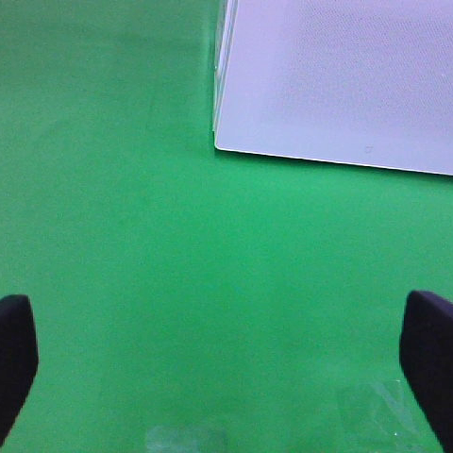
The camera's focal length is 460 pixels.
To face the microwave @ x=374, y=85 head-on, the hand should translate 108mm to the right and 36mm up.
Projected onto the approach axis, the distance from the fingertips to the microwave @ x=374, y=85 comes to 226mm.
